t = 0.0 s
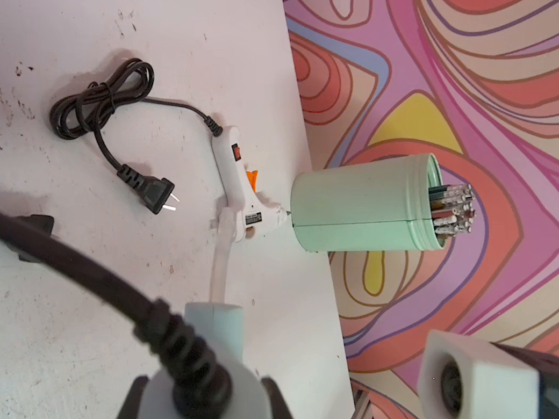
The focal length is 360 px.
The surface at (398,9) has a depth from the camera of 53.2 cm.
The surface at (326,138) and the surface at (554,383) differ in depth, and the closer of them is the surface at (554,383).
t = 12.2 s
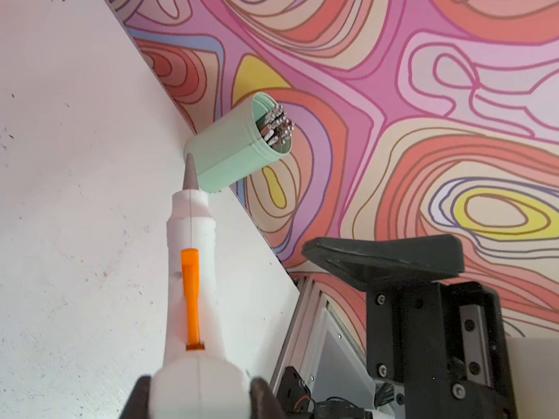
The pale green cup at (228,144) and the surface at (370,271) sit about 38.2 cm from each other.
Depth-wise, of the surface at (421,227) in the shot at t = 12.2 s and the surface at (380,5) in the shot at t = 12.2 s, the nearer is the surface at (380,5) in the shot at t = 12.2 s.
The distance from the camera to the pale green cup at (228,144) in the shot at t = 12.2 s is 56.7 cm.
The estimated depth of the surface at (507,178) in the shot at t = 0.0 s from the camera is 52.0 cm.
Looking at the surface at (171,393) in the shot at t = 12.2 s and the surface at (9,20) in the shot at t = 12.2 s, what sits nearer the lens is the surface at (171,393) in the shot at t = 12.2 s.
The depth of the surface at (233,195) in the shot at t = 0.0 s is 37.3 cm.
